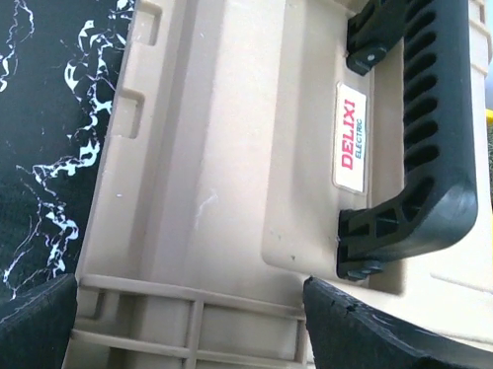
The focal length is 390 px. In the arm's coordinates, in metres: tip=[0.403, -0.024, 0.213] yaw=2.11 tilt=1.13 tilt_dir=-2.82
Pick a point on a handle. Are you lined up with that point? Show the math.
Handle: pixel (432, 213)
Spot straight below the gripper: (188, 286)
Gap right in the image ≈ 0.068 m
Gap up in the image ≈ 0.024 m
Image right, in the arm's axes = (cos(yaw), sin(yaw)) = (cos(2.11), sin(2.11)) = (-0.513, 0.858)
Image up, in the arm's axes = (-sin(yaw), cos(yaw)) = (-0.858, -0.513)
Move = gap right × image right + gap up × image up = 0.068 × (-0.513, 0.858) + 0.024 × (-0.858, -0.513) = (-0.055, 0.046) m
Target = tip + move = (0.403, -0.024) + (-0.055, 0.046) = (0.348, 0.022) m
Length of the move = √((-0.055)² + 0.046²) = 0.072 m
Lined up (within 0.02 m)? 0.072 ≥ 0.02, so no
